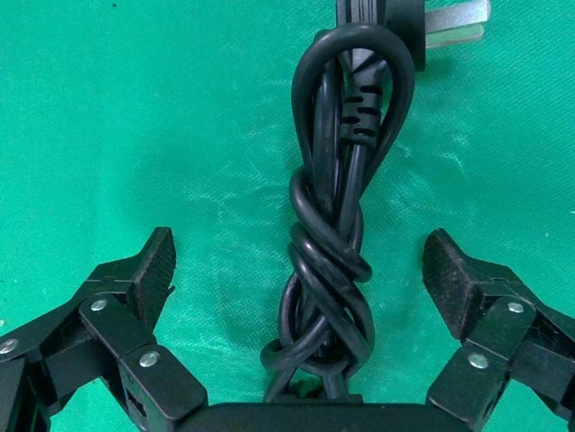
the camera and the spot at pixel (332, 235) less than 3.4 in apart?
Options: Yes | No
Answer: No
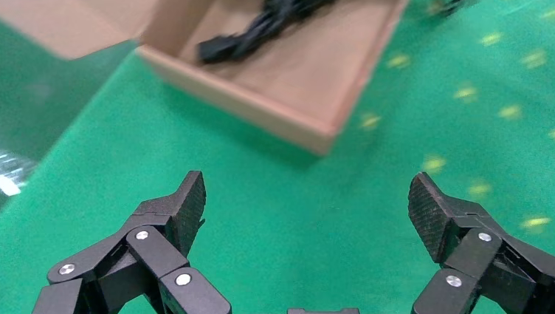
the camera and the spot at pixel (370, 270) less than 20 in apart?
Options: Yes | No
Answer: Yes
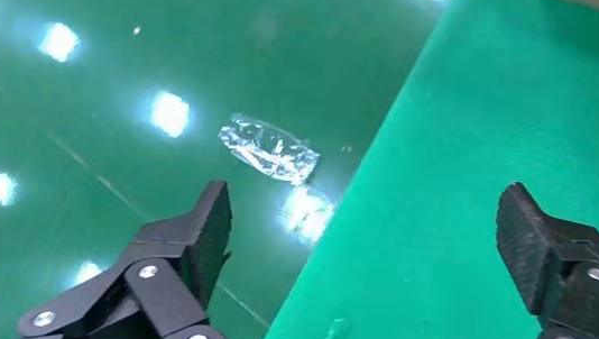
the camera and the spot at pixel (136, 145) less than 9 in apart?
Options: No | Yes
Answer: No
